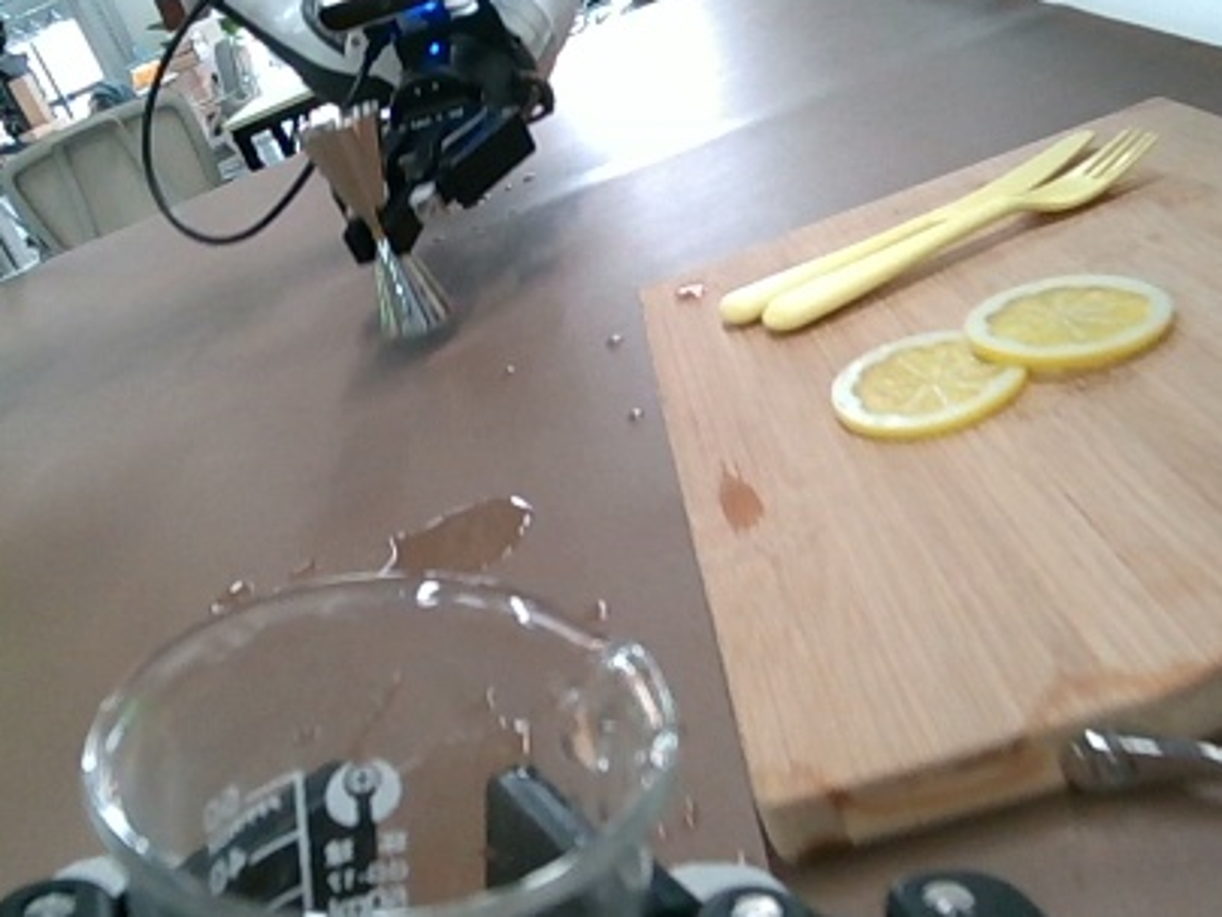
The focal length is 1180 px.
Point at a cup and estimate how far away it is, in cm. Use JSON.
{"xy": [319, 782], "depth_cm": 14.0}
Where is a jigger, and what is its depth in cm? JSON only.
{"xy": [346, 146], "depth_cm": 63.8}
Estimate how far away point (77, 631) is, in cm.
48.7
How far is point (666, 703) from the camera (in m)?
0.14
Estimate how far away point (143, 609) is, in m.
0.48
